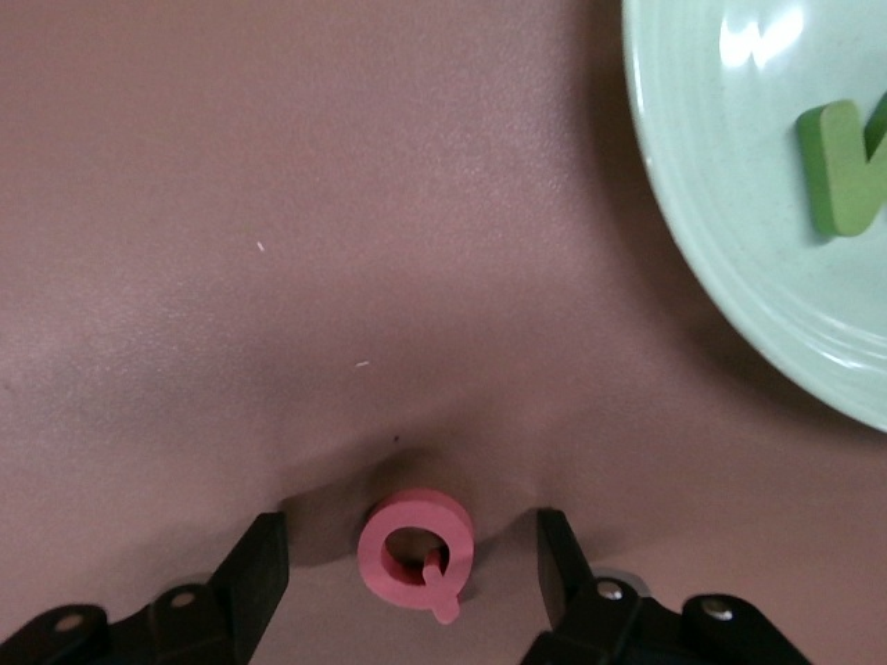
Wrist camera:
Best lateral move for the gripper to line up with the green zigzag letter: right.
Gripper direction (vertical, image) to get closer to the green zigzag letter: up.
Decreasing the gripper's distance from the mint green plate @ (725, 72) requires a lateral move to the right.
Gripper direction (vertical, image) to get away from the mint green plate @ (725, 72): down.
